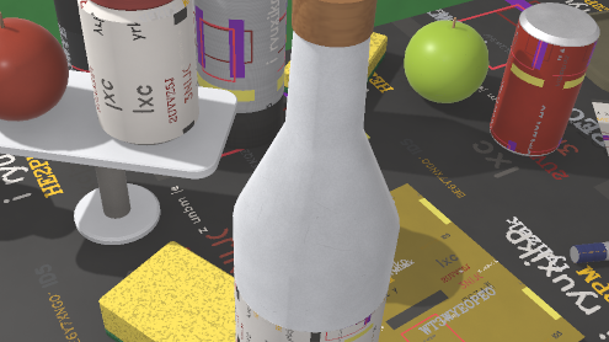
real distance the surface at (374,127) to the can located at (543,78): 15.8 centimeters.
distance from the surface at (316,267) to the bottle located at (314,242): 1.1 centimeters.
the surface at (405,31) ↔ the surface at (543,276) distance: 36.1 centimeters.
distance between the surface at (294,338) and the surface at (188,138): 21.3 centimeters.
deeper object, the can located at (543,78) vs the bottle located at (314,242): The can.
